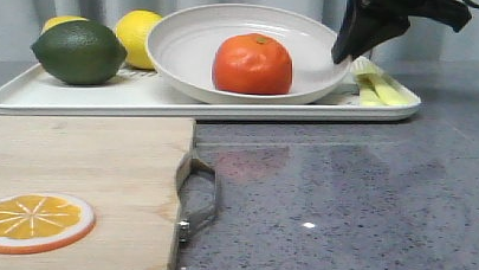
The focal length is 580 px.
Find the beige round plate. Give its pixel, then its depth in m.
(183, 46), 0.593 m
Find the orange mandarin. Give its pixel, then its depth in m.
(243, 63), 0.478 m
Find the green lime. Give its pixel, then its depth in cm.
(69, 52), 57.3 cm
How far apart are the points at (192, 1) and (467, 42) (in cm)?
38.4
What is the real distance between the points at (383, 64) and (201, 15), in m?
0.273
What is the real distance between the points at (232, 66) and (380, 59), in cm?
35.1
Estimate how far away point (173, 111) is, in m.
0.480
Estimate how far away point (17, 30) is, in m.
0.735
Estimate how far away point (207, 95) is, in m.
0.490
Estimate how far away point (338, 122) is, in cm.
48.1
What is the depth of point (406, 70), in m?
0.772
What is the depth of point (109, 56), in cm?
58.4
